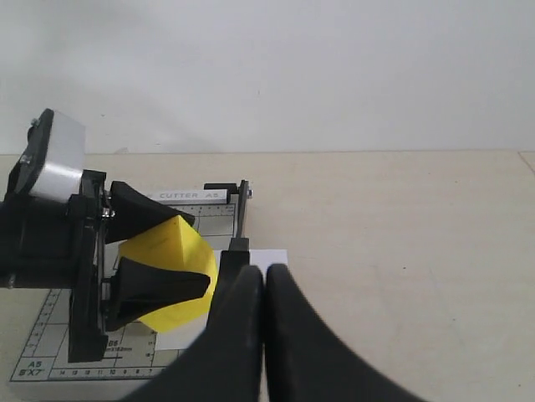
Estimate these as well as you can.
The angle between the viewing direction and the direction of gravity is 49 deg.
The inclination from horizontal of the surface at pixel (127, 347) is 1 deg.
